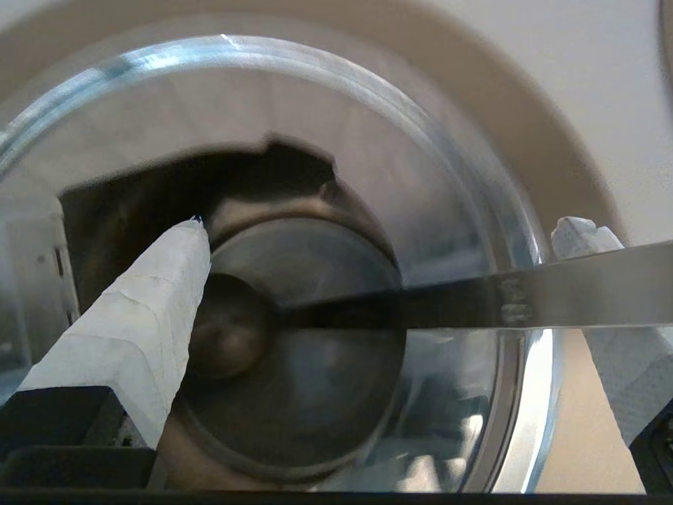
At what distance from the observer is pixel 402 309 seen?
0.546ft

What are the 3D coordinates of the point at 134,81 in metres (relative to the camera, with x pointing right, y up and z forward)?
(-0.084, 0.072, 0.192)

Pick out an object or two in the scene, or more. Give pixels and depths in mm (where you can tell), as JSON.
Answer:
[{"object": "dark knob", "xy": [230, 329]}, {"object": "slim utensil handle", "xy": [595, 294]}, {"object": "shiny lid", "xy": [343, 134], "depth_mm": 184}]

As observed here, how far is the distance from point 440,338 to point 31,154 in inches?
7.02

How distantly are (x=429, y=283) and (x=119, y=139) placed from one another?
13.8cm

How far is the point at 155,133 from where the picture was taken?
0.189 meters

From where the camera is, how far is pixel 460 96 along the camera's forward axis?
0.593 ft

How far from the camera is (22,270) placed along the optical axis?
0.556 feet

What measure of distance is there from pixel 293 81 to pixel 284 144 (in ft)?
0.086

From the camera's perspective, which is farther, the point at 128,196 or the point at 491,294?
the point at 128,196

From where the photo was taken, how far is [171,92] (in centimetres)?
19.1

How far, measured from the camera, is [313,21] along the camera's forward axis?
0.192m

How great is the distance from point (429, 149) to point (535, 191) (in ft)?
0.142

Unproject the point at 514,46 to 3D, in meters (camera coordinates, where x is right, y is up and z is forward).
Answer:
(0.074, 0.086, 0.189)

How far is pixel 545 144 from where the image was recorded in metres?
0.176

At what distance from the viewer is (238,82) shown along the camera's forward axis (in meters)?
0.190

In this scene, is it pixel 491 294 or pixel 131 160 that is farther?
pixel 131 160
